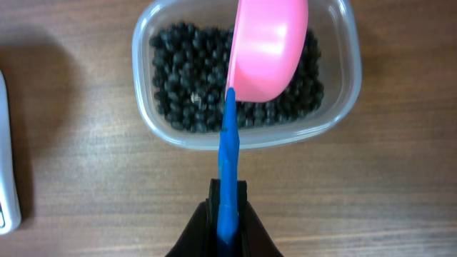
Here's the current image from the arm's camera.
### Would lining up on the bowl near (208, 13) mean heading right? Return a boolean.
False

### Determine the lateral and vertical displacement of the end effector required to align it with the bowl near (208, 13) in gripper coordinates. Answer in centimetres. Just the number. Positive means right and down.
(-1.9, -8.0)

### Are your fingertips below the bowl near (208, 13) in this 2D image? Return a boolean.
True

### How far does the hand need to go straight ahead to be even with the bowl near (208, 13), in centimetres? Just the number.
19.9

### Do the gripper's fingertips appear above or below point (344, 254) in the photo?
Above

